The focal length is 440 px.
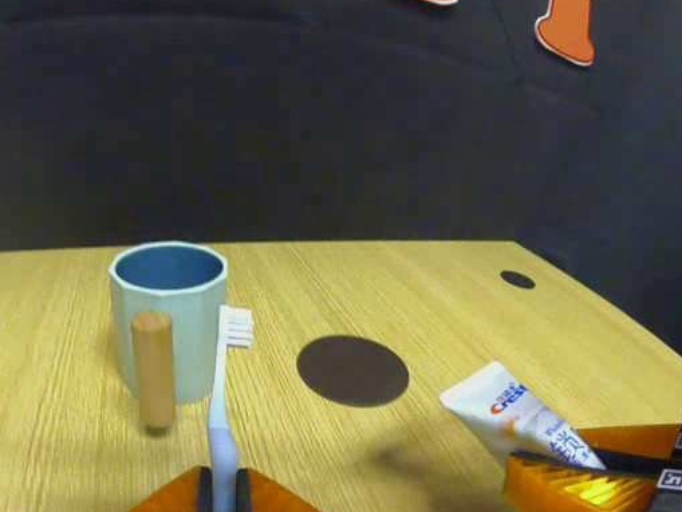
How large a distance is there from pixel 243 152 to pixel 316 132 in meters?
0.081

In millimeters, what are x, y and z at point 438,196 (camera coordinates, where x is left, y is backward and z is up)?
(-129, -543, 86)

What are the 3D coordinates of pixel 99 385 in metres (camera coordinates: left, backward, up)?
(0.159, -0.244, -0.100)

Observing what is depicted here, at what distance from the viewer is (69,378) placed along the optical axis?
0.240 metres

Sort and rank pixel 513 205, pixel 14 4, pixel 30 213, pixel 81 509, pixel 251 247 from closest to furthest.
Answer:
pixel 81 509 → pixel 14 4 → pixel 30 213 → pixel 251 247 → pixel 513 205

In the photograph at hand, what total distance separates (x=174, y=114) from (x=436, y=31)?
304 millimetres

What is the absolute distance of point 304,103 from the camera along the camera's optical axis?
410 mm

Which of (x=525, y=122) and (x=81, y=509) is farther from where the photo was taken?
(x=525, y=122)

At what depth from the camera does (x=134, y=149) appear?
1.224ft

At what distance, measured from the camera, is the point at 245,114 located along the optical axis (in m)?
0.394

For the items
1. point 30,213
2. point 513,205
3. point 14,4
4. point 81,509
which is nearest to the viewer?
point 81,509

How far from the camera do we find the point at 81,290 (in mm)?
339

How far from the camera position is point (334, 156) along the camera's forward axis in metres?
0.456

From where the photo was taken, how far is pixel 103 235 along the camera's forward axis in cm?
41.0

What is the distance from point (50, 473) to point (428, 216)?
0.513 m

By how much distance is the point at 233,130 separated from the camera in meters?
0.400

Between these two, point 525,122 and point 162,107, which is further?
point 525,122

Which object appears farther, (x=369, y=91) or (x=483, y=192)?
(x=483, y=192)

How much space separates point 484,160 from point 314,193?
0.793ft

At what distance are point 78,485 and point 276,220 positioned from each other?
1.213 feet

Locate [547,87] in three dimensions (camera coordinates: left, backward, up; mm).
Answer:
(-297, -492, 252)

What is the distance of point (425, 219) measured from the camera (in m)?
0.558

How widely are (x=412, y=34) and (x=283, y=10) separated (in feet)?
0.464
